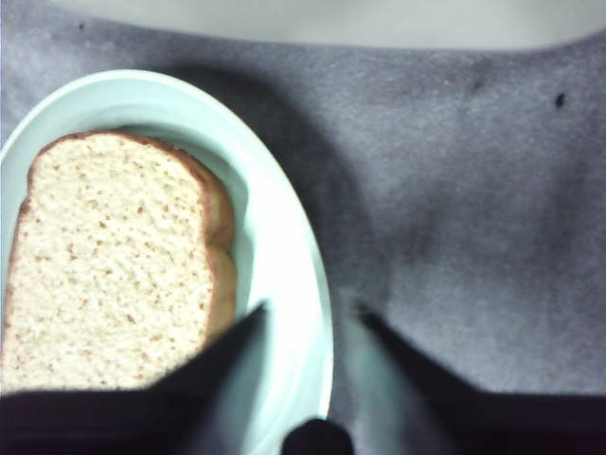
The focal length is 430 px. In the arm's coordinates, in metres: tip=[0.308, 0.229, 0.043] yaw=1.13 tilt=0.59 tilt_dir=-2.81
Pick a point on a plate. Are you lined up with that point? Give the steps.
Plate: at (275, 253)
Spot straight below the gripper: (320, 305)
Gap right in the image ≈ -0.026 m
Gap up in the image ≈ 0.017 m
Image right, in the arm's axes = (cos(yaw), sin(yaw)) = (cos(1.13), sin(1.13)) = (0.427, 0.904)
Image up, in the arm's axes = (-sin(yaw), cos(yaw)) = (-0.904, 0.427)
Move = gap right × image right + gap up × image up = -0.026 × (0.427, 0.904) + 0.017 × (-0.904, 0.427) = (-0.026, -0.016) m
Goal = tip + move = (0.308, 0.229) + (-0.026, -0.016) = (0.282, 0.213) m
Distance to move = √((-0.026)² + (-0.016)²) = 0.031 m
Lined up (within 0.02 m)? 0.031 ≥ 0.02, so no
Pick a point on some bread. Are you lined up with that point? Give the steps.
Bread: at (120, 286)
Spot straight below the gripper: (320, 305)
Gap right in the image ≈ -0.092 m
Gap up in the image ≈ 0.002 m
Image right, in the arm's axes = (cos(yaw), sin(yaw)) = (cos(1.13), sin(1.13)) = (0.427, 0.904)
Image up, in the arm's axes = (-sin(yaw), cos(yaw)) = (-0.904, 0.427)
Move = gap right × image right + gap up × image up = -0.092 × (0.427, 0.904) + 0.002 × (-0.904, 0.427) = (-0.041, -0.082) m
Goal = tip + move = (0.308, 0.229) + (-0.041, -0.082) = (0.267, 0.147) m
Distance to move = √((-0.041)² + (-0.082)²) = 0.092 m
Lined up (within 0.02 m)? 0.092 ≥ 0.02, so no
